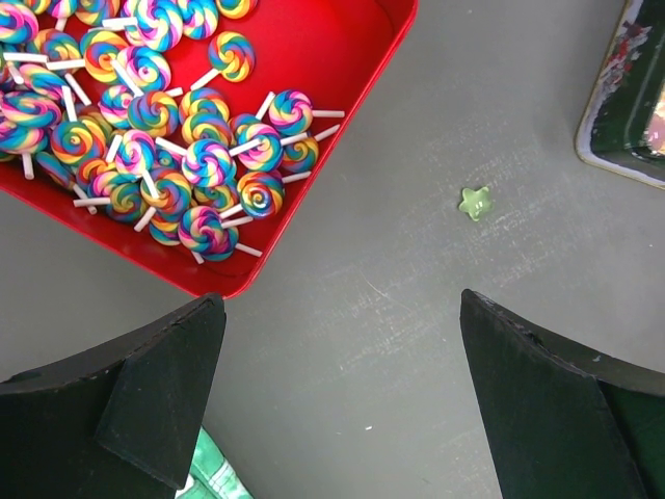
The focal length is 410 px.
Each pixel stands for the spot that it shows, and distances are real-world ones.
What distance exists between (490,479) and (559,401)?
26.7 centimetres

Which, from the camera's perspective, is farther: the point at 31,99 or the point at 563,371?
the point at 31,99

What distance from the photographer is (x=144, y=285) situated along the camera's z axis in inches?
9.84

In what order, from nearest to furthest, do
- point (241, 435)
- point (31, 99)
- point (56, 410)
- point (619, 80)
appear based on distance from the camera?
1. point (56, 410)
2. point (31, 99)
3. point (619, 80)
4. point (241, 435)

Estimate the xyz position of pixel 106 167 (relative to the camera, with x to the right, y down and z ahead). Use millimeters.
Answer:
(-124, -44, 215)

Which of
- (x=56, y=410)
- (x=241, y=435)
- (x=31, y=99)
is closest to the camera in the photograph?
(x=56, y=410)

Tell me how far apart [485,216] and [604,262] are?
9.2cm

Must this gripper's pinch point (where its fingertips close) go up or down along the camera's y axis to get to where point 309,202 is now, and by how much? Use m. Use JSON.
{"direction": "up", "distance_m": 0.049}

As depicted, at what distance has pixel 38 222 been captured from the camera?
0.238 m

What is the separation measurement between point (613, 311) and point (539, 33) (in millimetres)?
192

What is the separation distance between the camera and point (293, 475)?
0.283 m

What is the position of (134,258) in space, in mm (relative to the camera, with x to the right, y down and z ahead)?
(-101, 4, 201)

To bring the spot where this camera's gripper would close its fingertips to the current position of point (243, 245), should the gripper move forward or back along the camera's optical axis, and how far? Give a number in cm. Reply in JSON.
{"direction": "forward", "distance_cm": 9.3}

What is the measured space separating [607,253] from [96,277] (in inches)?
13.12

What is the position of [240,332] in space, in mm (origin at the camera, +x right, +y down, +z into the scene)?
(-63, 53, 261)

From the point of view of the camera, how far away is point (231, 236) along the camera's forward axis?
0.777ft

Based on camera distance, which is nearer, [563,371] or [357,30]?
[563,371]

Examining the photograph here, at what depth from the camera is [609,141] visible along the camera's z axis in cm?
22.7

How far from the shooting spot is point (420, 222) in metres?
0.259

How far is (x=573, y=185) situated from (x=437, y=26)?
133 millimetres

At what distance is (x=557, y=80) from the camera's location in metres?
0.251

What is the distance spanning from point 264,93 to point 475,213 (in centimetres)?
14.9

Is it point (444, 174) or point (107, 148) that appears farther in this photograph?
point (444, 174)

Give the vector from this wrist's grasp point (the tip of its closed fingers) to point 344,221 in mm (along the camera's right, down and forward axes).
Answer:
(3, -37, 105)

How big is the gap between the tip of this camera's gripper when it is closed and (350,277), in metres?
0.112

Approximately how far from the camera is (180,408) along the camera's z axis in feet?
0.360

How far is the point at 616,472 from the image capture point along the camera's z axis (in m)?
0.066
